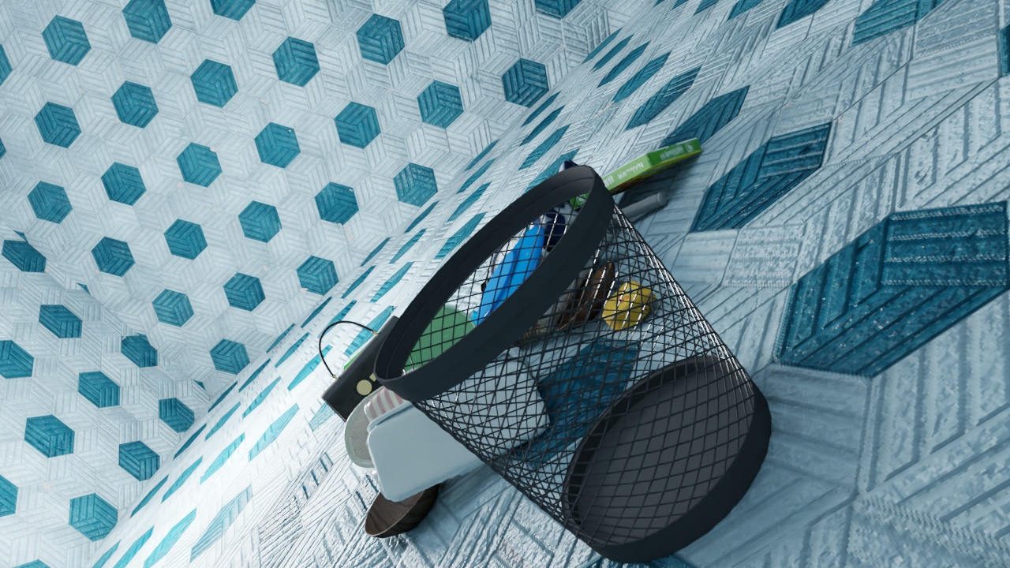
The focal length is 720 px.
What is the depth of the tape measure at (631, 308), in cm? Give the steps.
Edge pixels: (610, 327), (649, 288)
Physical size ~ 6.3 cm
Size in the image = sqrt((649 - 610)**2 + (327 - 288)**2) = 55 px
Depth = focal length * physical size / size in the image = 720 * 6.3 / 55 = 82.5 cm
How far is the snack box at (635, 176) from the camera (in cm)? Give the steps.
Edge pixels: (571, 203), (698, 140)
Physical size ~ 21.7 cm
Size in the image = sqrt((698 - 571)**2 + (203 - 140)**2) = 142 px
Depth = focal length * physical size / size in the image = 720 * 21.7 / 142 = 110.0 cm
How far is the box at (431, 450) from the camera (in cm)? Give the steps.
Edge pixels: (375, 468), (536, 386)
Physical size ~ 21.2 cm
Size in the image = sqrt((536 - 375)**2 + (468 - 386)**2) = 181 px
Depth = focal length * physical size / size in the image = 720 * 21.2 / 181 = 84.3 cm
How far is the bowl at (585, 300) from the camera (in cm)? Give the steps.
Edge pixels: (611, 262), (570, 328)
Physical size ~ 9.8 cm
Size in the image = sqrt((611 - 570)**2 + (328 - 262)**2) = 78 px
Depth = focal length * physical size / size in the image = 720 * 9.8 / 78 = 90.5 cm
